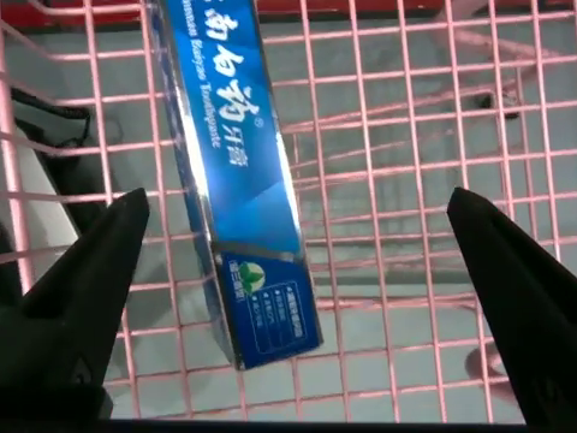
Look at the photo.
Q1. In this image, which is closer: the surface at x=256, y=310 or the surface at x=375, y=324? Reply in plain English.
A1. The surface at x=256, y=310 is closer.

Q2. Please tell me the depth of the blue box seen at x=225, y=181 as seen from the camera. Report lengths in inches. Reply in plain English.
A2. Maybe 6.1 inches.

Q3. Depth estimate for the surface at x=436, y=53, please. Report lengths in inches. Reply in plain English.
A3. The surface at x=436, y=53 sits about 31.9 inches away.

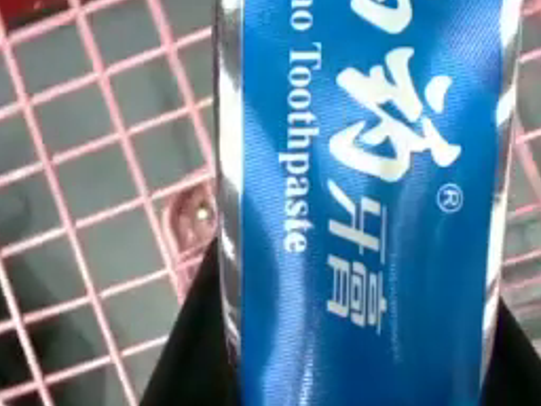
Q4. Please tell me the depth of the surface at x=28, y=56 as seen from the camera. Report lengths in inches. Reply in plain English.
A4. Maybe 34.8 inches.

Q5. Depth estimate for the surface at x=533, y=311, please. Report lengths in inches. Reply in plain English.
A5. The surface at x=533, y=311 sits about 31.9 inches away.

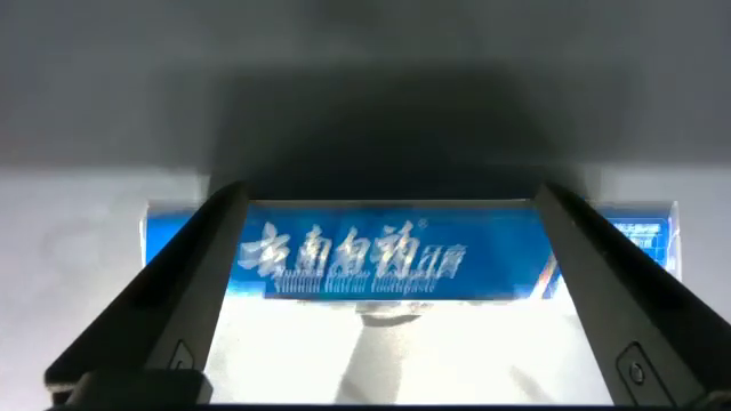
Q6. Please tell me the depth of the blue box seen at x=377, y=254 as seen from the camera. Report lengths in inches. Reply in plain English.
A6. Maybe 5.1 inches.

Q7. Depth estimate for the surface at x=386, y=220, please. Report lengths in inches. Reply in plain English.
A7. The surface at x=386, y=220 sits about 5.0 inches away.

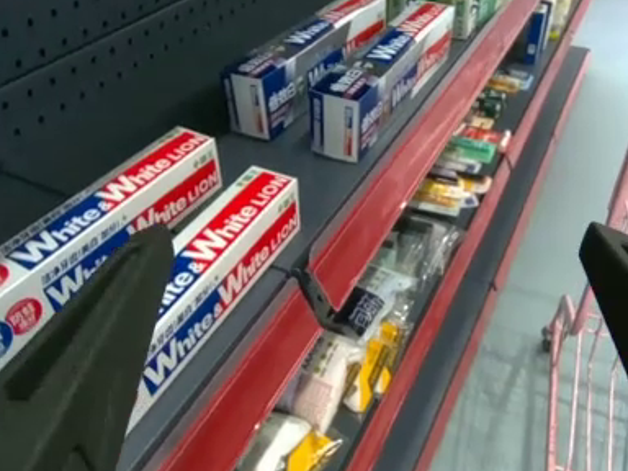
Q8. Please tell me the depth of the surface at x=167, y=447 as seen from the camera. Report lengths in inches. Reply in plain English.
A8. Maybe 10.5 inches.

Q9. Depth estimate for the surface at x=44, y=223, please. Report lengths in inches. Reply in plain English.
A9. The surface at x=44, y=223 sits about 13.1 inches away.

